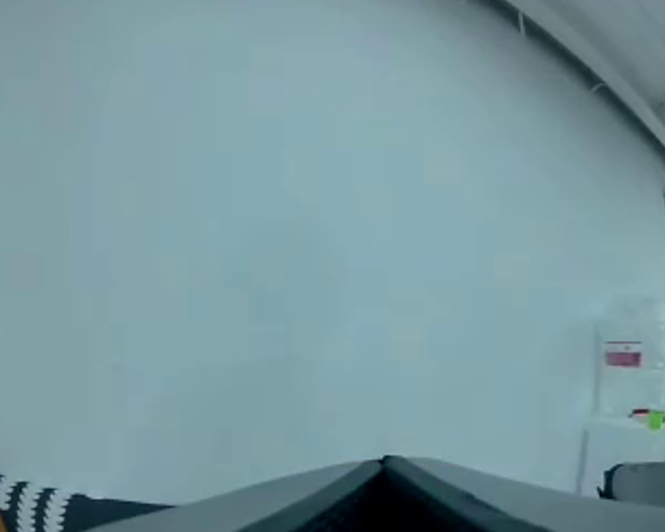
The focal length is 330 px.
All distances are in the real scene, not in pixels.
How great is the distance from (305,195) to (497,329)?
0.731 metres

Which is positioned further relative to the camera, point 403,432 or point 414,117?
point 414,117

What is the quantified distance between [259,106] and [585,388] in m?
1.587

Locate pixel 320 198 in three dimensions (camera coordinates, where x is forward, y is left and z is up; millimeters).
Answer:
(874, 33, 179)

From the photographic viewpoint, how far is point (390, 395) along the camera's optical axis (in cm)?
82.0

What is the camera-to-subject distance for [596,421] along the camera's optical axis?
3.209 ft

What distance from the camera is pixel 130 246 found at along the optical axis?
27.73 inches

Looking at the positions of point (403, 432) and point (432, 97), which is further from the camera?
point (432, 97)

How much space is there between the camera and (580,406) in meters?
1.052

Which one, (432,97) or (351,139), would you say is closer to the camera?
(351,139)

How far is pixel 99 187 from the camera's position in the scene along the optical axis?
70.3 centimetres

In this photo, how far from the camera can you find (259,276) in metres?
0.784

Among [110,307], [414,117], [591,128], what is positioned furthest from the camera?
[591,128]

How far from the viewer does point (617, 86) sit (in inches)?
57.69

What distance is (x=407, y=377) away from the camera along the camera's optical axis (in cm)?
84.5

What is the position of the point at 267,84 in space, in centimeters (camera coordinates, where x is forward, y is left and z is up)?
(89.3, 19.3, 51.4)

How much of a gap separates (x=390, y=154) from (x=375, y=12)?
0.636 metres

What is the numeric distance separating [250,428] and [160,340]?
27.6 cm

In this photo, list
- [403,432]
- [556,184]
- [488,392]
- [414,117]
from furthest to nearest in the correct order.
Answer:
[556,184], [414,117], [488,392], [403,432]

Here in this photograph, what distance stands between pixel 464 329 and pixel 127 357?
34.90 inches

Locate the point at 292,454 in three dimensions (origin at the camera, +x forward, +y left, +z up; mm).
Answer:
(717, 107, -441)

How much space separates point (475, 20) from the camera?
1.299 metres

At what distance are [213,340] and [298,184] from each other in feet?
1.432
